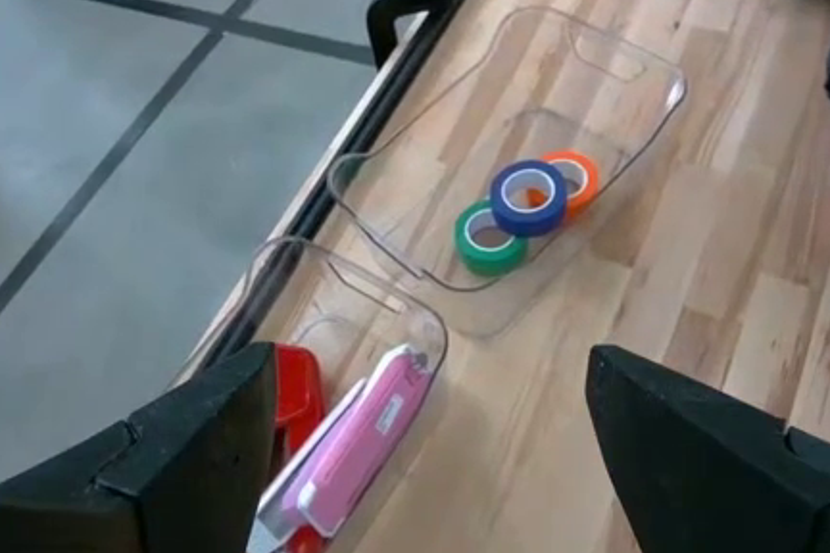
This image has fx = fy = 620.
Question: If you spun the picture half a turn, which of the green roll or the pink stapler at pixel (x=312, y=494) would sit lower in the frame?
Answer: the green roll

Question: Cutting away the image from the bottom up, is the green roll gone before the pink stapler?
Answer: no

Question: An arm moving in from the image's left side grabs the first object it reaches horizontally. Which is it, the pink stapler or the green roll?
Answer: the pink stapler

Question: In the camera image, which one lacks the other on its left side: the pink stapler or the green roll?
Answer: the pink stapler

